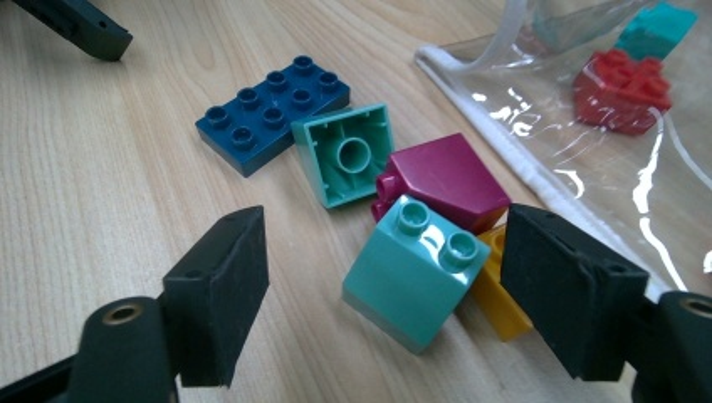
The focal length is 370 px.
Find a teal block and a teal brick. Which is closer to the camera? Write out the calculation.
Teal block: at (422, 259), depth ≈ 10.2 cm
Teal brick: at (655, 29), depth ≈ 17.4 cm
Comparison: 10.2 < 17.4
Closer to the camera: teal block
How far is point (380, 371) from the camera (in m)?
0.114
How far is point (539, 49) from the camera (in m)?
0.201
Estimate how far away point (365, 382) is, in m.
0.112
